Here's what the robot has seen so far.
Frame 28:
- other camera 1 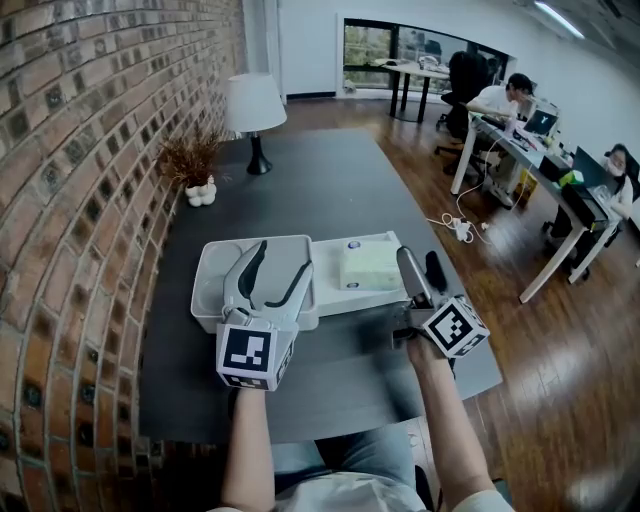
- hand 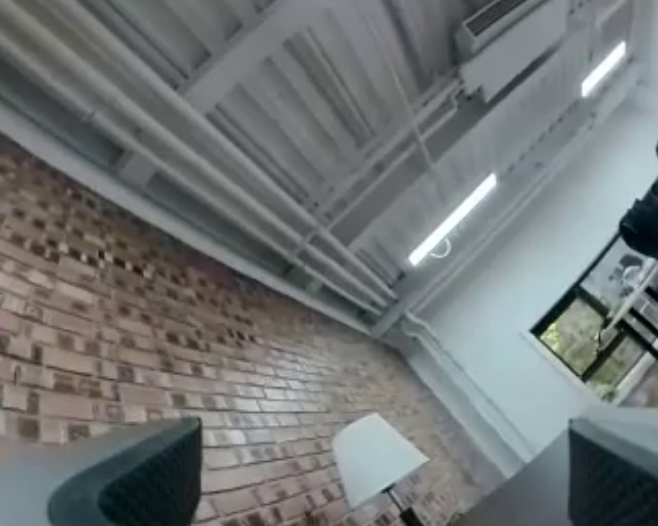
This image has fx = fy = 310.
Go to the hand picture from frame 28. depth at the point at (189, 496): 0.2 ft
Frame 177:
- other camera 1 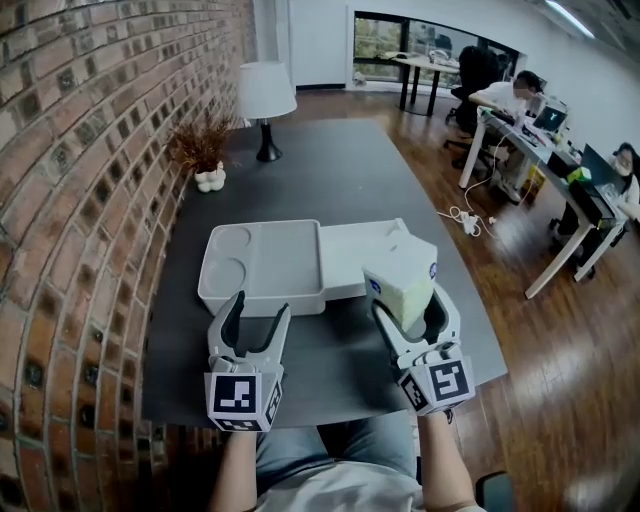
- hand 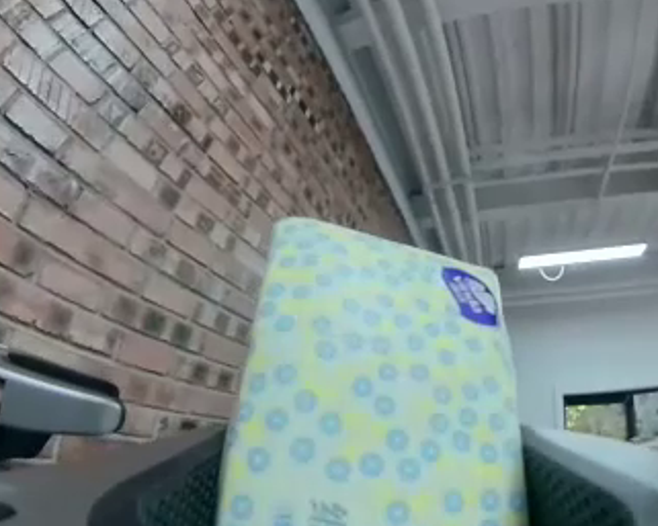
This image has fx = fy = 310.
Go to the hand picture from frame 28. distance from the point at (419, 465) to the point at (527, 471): 1.1 ft
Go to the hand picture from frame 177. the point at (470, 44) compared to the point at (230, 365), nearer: The point at (230, 365)
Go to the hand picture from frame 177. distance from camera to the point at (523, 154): 6.9 ft
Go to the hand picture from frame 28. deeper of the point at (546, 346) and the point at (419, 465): The point at (546, 346)
